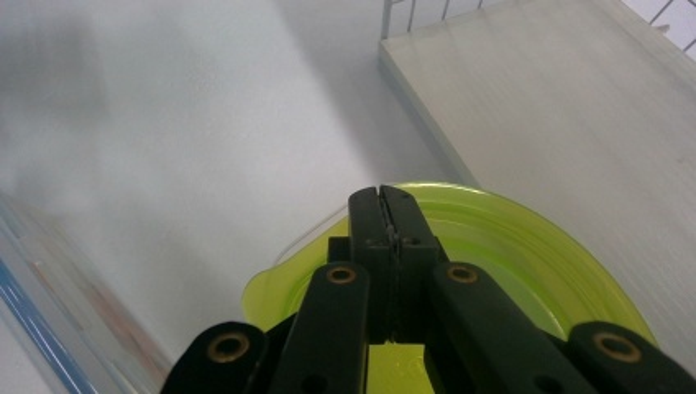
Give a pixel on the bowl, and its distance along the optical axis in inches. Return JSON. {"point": [526, 253], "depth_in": 6}
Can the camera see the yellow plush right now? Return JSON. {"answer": false}
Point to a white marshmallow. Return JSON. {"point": null}
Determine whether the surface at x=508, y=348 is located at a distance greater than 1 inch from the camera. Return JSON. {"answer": true}
